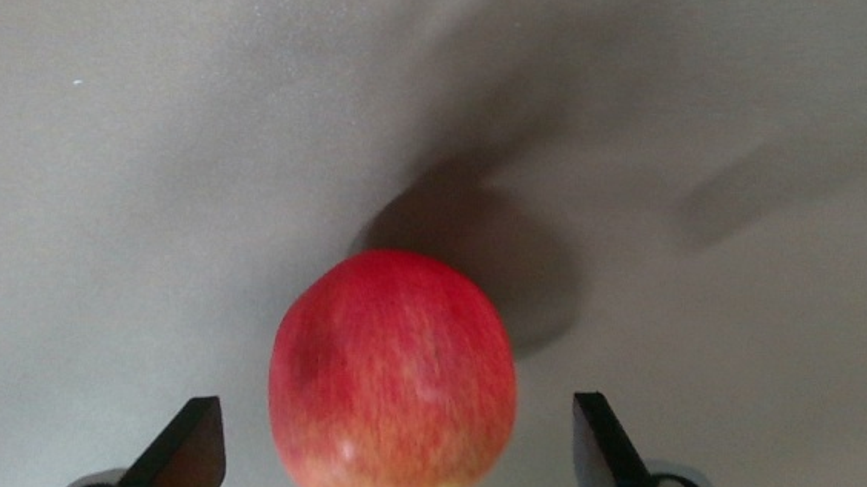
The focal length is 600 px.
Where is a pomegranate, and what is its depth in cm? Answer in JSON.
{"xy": [392, 387], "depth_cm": 15.2}
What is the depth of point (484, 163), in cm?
18.5
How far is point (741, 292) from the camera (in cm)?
19.0
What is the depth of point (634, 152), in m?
0.17
